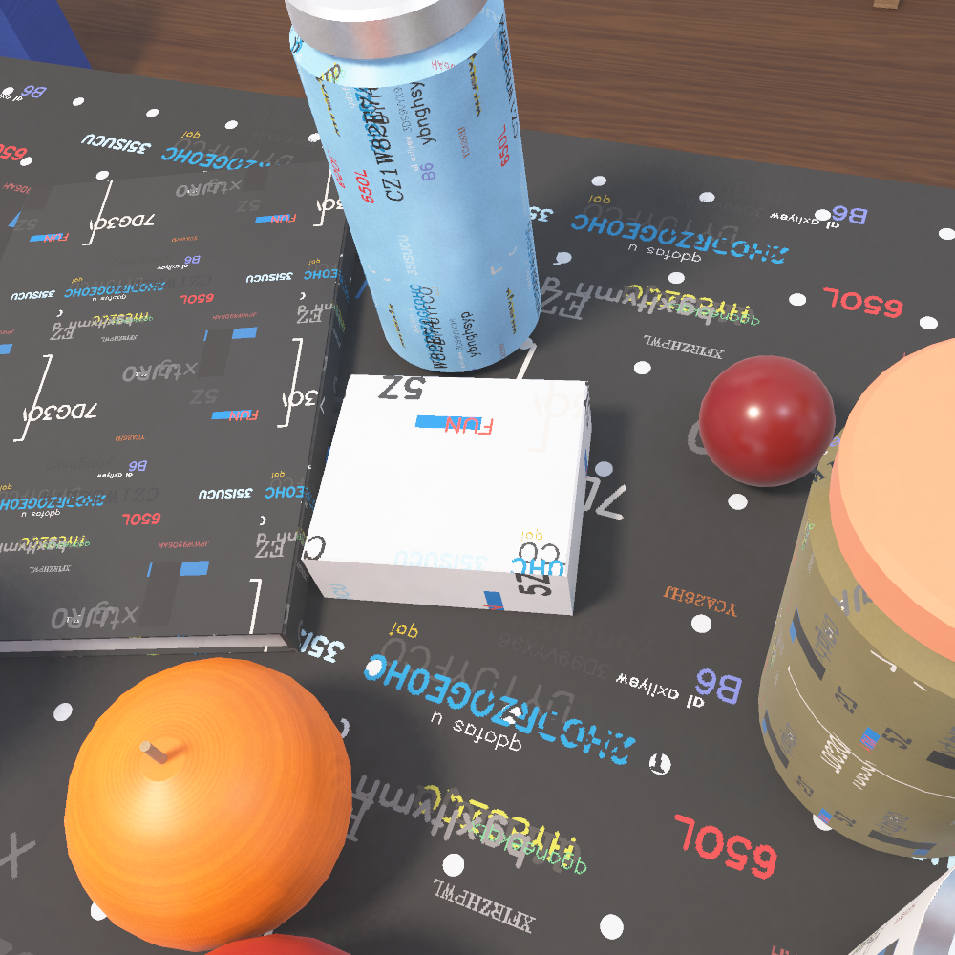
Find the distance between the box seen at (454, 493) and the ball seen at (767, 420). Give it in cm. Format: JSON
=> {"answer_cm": 10.0}
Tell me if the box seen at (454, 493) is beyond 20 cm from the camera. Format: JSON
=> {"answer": true}
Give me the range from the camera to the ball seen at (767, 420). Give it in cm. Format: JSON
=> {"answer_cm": 30.5}
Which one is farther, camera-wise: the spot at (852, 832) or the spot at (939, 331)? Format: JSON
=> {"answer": "spot at (939, 331)"}
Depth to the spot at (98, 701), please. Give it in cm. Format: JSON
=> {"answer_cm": 32.8}
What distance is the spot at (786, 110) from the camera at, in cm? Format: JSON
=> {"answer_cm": 153.0}
